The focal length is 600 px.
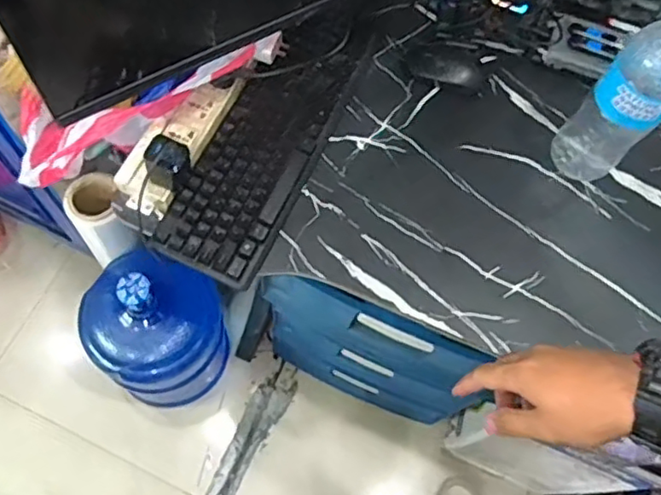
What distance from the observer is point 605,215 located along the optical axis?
0.776 meters

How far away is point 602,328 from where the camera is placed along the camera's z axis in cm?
71.9

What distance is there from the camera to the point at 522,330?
2.317ft

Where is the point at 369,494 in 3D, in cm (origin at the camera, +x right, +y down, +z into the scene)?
(8.6, 55.5, 138.2)

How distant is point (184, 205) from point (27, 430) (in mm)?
936

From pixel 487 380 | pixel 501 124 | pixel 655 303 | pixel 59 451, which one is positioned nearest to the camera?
pixel 487 380

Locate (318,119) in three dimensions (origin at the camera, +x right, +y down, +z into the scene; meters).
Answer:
(-0.016, -0.165, 0.774)

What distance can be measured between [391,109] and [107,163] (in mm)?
538

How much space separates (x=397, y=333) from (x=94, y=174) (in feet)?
2.068

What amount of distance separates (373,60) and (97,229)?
0.596 metres

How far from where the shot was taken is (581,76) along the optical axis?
835mm

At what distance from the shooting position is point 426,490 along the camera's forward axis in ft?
4.543

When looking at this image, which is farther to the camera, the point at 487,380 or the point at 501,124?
the point at 501,124

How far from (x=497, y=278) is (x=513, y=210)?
9.4 centimetres

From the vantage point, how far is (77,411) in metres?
1.371

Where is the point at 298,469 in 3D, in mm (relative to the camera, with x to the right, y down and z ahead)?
(-73, 502, 1381)

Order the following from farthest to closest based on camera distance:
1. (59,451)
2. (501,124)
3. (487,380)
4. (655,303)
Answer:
(59,451) → (501,124) → (655,303) → (487,380)

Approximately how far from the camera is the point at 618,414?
1.376 ft

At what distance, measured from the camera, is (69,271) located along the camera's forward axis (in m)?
1.542

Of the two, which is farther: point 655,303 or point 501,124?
point 501,124

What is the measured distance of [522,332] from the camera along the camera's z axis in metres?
0.706

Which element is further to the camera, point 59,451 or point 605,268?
point 59,451

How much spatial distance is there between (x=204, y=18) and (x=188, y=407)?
923 millimetres
